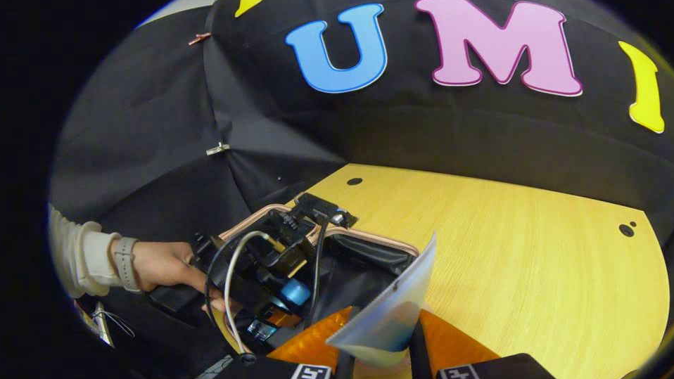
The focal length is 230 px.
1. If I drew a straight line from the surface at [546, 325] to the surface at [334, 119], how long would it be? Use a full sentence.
The 3D distance between the surface at [546, 325] and the surface at [334, 119] comes to 847 mm.
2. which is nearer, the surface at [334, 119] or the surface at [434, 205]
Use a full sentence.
From the camera's viewpoint, the closer of the surface at [334, 119] and the surface at [434, 205] is the surface at [434, 205].
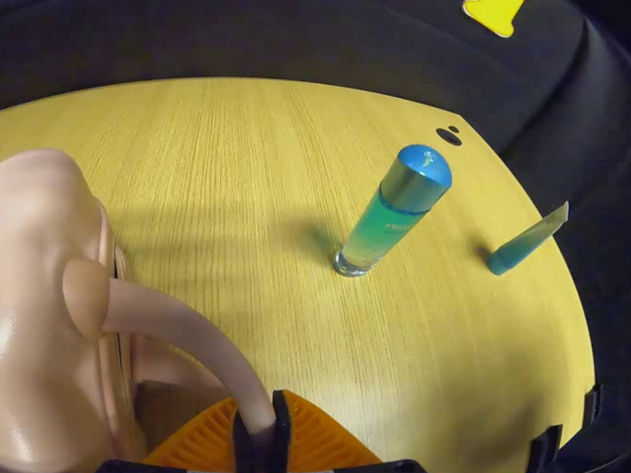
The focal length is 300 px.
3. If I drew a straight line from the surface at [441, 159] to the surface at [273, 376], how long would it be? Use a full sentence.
The 3D distance between the surface at [441, 159] and the surface at [273, 376] comes to 206 mm.
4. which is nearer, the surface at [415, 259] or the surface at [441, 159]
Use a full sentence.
From the camera's viewpoint, the closer of the surface at [415, 259] and the surface at [441, 159] is the surface at [441, 159].
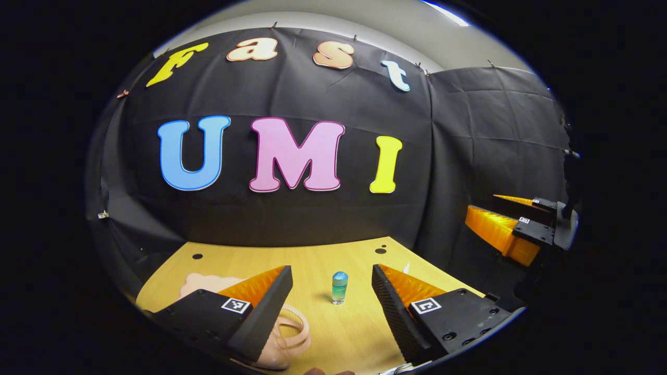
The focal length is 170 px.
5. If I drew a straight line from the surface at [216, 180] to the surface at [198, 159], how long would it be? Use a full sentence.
The 3D distance between the surface at [216, 180] and the surface at [198, 159] comes to 124 mm.
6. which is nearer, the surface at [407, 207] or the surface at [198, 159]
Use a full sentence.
From the camera's viewpoint, the closer of the surface at [407, 207] and the surface at [198, 159] is the surface at [198, 159].
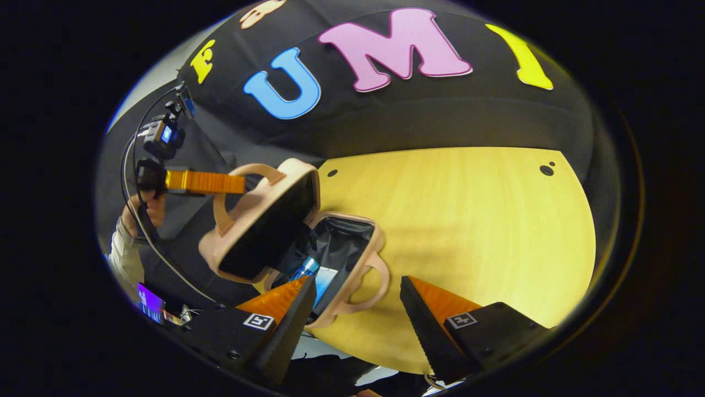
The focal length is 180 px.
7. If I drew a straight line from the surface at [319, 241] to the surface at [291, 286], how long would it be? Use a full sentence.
The 3D distance between the surface at [319, 241] and the surface at [291, 286] comes to 430 mm.
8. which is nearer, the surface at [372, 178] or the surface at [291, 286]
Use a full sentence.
From the camera's viewpoint, the closer of the surface at [372, 178] and the surface at [291, 286] is the surface at [291, 286].
